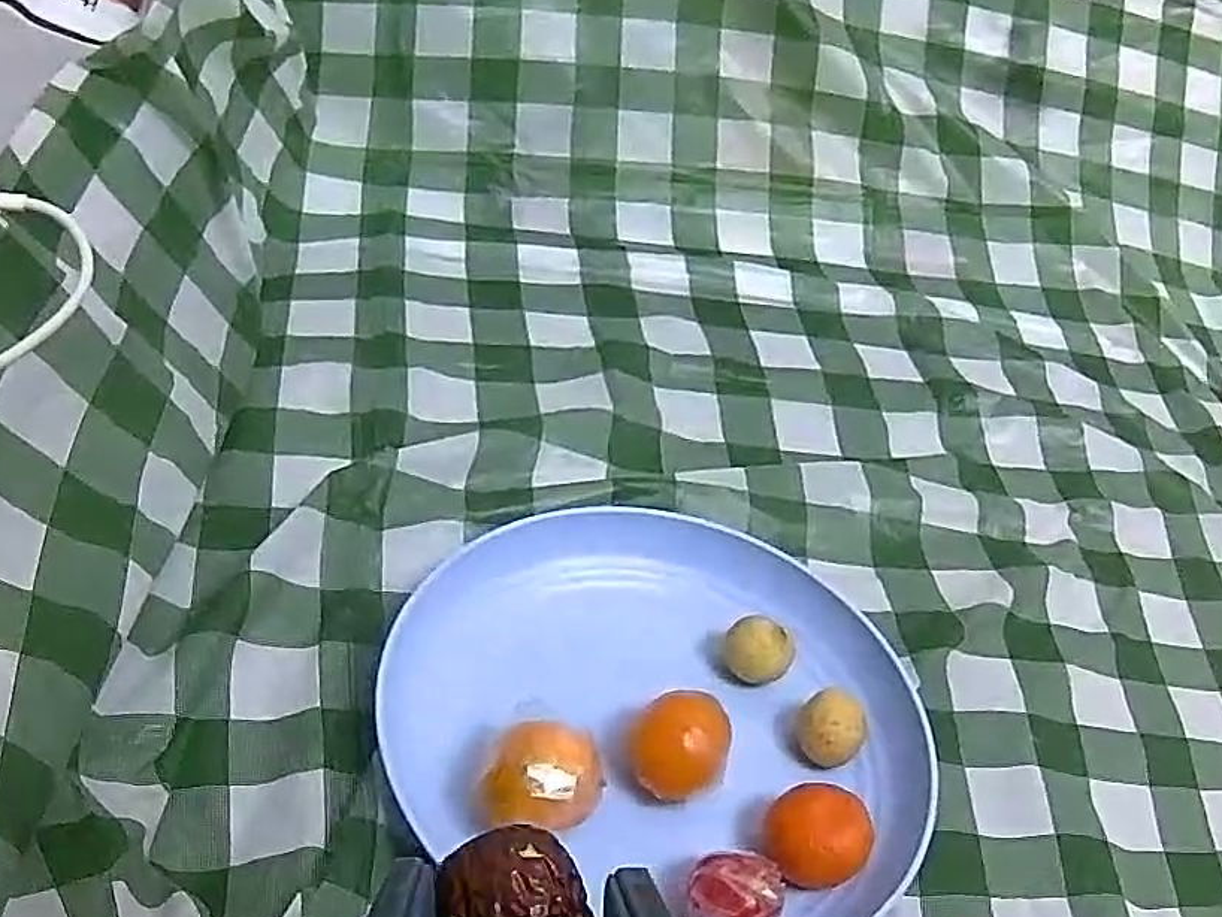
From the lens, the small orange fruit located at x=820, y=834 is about thirty-five centimetres away.
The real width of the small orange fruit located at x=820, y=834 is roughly three centimetres.
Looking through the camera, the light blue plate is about forty-two centimetres away.
